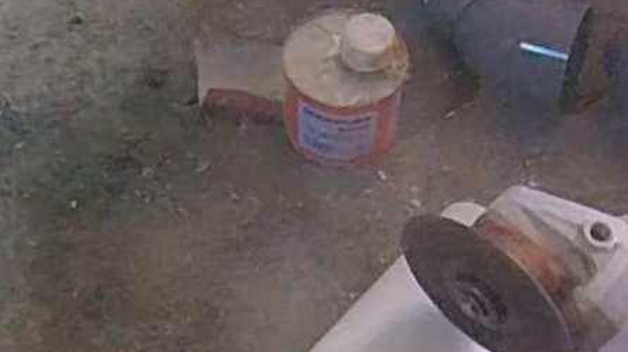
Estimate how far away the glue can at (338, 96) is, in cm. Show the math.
Edge pixels: (346, 10), (346, 165)
Physical size ~ 12.9 cm
Apparent size = 165 - 10 = 155 px
Focal length ~ 840 px
Depth = focal length * physical size / apparent size = 840 * 12.9 / 155 = 69.9 cm
